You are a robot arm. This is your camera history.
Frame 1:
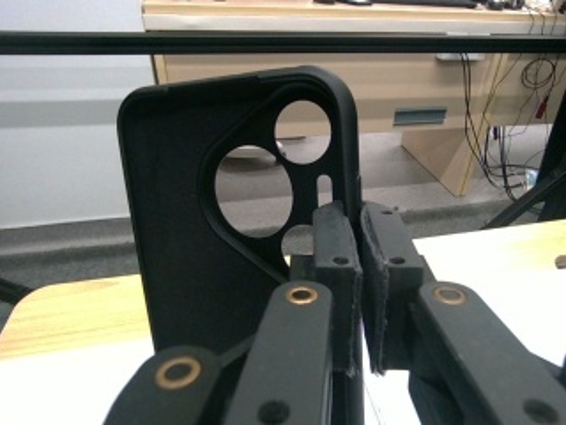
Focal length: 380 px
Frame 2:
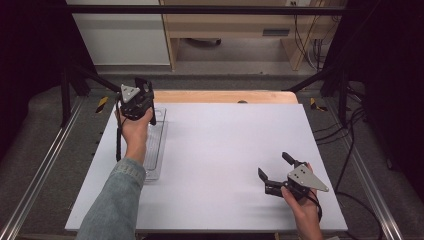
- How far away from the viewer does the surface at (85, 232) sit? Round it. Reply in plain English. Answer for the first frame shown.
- The z-distance from the camera to the surface at (85, 232) is 143 cm.
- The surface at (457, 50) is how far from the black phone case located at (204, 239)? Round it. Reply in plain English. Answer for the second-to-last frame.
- The vector from the black phone case located at (204, 239) to the surface at (457, 50) has a length of 102 cm.
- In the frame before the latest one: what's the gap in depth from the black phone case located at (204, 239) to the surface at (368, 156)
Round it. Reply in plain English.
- The front-to-back separation from the black phone case located at (204, 239) back to the surface at (368, 156) is 184 cm.
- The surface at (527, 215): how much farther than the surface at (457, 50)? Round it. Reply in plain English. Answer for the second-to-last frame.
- The depth of the surface at (527, 215) exceeds that of the surface at (457, 50) by 51 cm.
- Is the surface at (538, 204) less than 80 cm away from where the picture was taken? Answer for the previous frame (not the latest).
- no
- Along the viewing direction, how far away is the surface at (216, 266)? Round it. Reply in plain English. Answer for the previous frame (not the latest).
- In camera coordinates, the surface at (216, 266) has a depth of 17 cm.
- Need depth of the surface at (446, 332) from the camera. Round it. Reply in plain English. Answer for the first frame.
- The camera's distance to the surface at (446, 332) comes out to 6 cm.
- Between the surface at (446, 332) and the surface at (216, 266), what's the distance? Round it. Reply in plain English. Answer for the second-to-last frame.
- A straight line from the surface at (446, 332) to the surface at (216, 266) would be 12 cm long.
